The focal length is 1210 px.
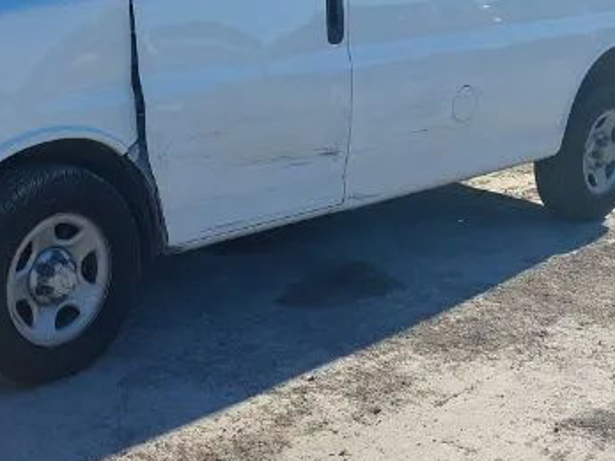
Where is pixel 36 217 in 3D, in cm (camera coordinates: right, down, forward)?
(-90, -4, 400)

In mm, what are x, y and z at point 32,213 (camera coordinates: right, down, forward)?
(-911, -52, 3976)

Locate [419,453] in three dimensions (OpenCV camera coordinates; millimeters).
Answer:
(346, 701, 4012)

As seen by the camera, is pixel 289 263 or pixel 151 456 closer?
pixel 151 456

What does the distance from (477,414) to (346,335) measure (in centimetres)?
77

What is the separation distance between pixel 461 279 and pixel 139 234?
1.84 m

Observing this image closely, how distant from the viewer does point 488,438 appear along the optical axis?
4152mm

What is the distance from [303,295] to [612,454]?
5.43 feet

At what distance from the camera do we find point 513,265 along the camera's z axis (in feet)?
19.7

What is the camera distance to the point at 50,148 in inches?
161

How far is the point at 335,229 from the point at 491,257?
808 millimetres

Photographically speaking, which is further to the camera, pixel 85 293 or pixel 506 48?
pixel 506 48

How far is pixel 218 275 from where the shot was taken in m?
5.58

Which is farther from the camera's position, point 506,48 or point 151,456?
point 506,48

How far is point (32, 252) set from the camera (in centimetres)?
410

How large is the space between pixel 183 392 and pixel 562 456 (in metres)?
1.27

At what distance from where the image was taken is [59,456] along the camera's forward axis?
3812 mm

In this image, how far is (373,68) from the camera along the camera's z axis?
5084 millimetres

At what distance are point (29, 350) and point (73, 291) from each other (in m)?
0.27

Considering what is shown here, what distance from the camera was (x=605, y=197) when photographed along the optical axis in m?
6.84

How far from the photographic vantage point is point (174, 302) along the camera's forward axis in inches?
206
